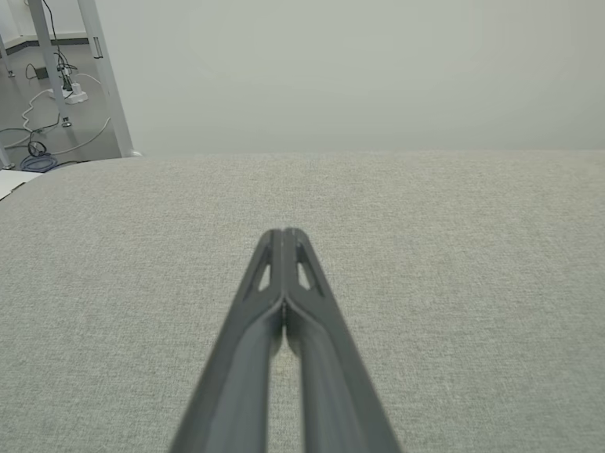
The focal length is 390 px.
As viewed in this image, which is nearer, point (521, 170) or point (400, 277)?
point (400, 277)

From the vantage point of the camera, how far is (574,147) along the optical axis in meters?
0.732

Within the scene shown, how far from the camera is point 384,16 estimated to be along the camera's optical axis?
59.0cm

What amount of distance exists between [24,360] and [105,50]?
0.571 meters

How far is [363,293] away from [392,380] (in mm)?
65

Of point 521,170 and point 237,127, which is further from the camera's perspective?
point 237,127

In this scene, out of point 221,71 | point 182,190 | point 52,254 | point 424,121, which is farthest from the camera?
point 424,121

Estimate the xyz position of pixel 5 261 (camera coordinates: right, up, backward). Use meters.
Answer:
(-0.261, -0.032, -0.310)

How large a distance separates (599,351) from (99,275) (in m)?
0.349

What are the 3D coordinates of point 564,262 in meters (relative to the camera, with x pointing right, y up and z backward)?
(0.198, -0.027, -0.303)

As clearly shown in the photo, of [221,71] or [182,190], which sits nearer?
[182,190]

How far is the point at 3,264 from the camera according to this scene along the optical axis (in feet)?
1.008

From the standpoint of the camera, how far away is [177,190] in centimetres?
39.1

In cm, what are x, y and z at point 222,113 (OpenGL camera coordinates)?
(-14.8, 21.1, -68.6)

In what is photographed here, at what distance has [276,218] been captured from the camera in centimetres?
34.7

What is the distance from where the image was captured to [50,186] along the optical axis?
421 mm

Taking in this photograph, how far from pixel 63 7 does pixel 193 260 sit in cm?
284.7

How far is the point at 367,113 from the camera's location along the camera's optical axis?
0.690 m

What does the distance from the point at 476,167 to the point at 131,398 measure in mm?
401

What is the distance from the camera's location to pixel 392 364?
0.237 m

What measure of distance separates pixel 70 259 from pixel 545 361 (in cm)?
35.4

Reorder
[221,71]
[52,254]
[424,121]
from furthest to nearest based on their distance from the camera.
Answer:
[424,121]
[221,71]
[52,254]

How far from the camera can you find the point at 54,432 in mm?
201
